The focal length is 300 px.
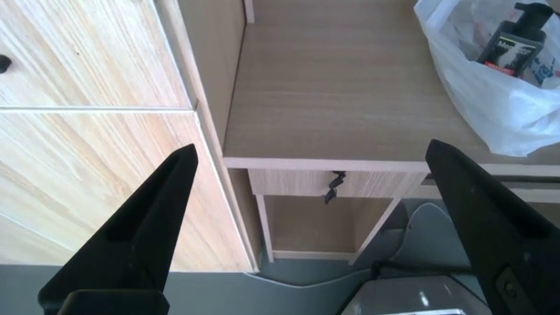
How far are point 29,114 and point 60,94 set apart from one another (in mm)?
63

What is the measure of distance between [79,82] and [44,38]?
0.047m

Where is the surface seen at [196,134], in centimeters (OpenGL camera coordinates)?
(-9.8, 2.6, -36.3)

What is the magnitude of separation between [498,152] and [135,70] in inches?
18.16

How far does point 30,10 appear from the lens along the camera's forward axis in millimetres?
241

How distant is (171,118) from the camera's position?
1.110 feet

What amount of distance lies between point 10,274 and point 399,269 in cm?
136.8

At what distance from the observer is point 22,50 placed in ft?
0.892

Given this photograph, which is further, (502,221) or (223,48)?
(223,48)

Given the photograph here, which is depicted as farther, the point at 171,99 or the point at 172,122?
the point at 172,122

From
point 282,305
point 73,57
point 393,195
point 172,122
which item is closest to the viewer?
point 73,57

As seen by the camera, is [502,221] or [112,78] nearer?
[502,221]

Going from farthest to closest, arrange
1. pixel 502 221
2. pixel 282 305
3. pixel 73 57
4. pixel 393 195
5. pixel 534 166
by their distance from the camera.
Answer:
pixel 282 305, pixel 393 195, pixel 534 166, pixel 73 57, pixel 502 221

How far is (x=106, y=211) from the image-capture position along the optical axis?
56.0 cm

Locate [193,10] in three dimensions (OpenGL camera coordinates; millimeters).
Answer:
(-81, 139, -292)

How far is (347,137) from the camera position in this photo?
443mm

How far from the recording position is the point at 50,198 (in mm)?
522

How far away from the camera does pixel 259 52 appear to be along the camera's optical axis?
553 mm

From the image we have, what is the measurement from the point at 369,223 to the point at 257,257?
354 mm

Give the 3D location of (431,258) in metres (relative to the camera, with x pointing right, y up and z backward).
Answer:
(0.518, -0.346, -1.015)

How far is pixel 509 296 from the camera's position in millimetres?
81

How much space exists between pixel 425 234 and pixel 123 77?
1.077 meters

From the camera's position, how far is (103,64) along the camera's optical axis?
280 millimetres
